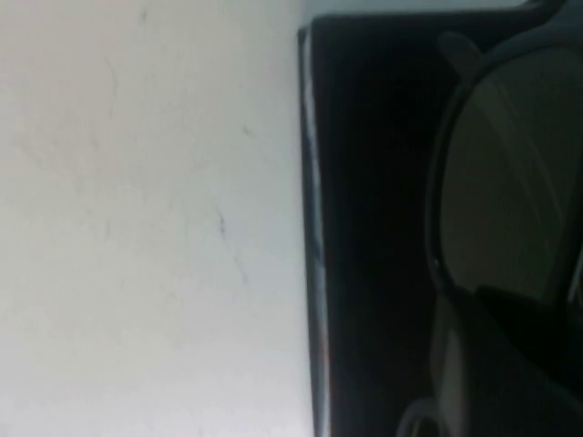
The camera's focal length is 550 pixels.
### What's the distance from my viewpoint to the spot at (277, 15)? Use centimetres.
Around 19.6 centimetres.

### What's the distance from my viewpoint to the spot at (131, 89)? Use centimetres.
Around 19.9 centimetres.

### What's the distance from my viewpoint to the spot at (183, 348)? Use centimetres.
Around 21.2 centimetres.

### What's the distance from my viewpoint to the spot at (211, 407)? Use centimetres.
Around 21.5 centimetres.

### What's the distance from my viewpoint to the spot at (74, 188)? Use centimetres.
Around 20.2 centimetres.

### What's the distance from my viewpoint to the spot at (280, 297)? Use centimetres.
Around 21.0 centimetres.

